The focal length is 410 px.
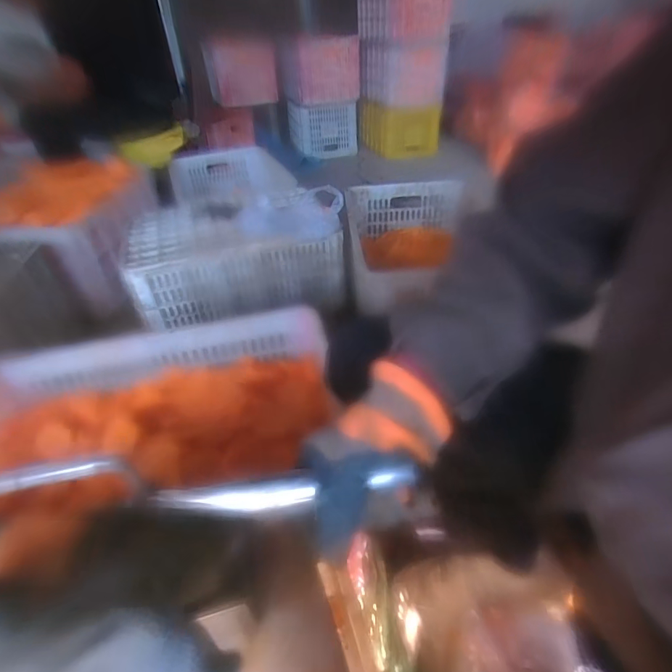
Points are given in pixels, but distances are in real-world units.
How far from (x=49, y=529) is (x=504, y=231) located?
0.34 metres

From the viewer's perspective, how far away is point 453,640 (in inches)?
20.40

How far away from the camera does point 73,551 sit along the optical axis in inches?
8.96

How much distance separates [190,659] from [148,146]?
213.9cm

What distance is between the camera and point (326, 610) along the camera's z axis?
269 mm

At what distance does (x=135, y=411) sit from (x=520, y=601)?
0.61 metres

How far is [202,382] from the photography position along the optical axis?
59.8 centimetres

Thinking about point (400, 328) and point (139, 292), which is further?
point (139, 292)

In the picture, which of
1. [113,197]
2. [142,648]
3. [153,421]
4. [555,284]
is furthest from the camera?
[113,197]

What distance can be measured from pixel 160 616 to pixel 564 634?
53.1cm

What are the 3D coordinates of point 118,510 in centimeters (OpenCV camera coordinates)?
(-14.3, 11.5, 26.6)

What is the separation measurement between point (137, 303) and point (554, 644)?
971 millimetres

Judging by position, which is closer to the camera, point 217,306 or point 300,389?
point 300,389

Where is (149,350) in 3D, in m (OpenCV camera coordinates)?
(-0.283, 0.021, 0.616)

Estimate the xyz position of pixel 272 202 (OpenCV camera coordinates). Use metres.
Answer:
(-0.168, -0.353, 1.070)

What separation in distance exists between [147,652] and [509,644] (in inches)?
19.18

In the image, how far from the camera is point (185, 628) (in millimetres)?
193

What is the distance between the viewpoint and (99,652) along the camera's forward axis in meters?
0.17

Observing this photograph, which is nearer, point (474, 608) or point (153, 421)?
point (474, 608)

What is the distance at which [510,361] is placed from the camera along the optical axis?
0.972 feet

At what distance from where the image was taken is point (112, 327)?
1.01m

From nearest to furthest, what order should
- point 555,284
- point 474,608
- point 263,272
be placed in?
point 555,284, point 474,608, point 263,272

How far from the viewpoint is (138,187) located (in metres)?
1.26
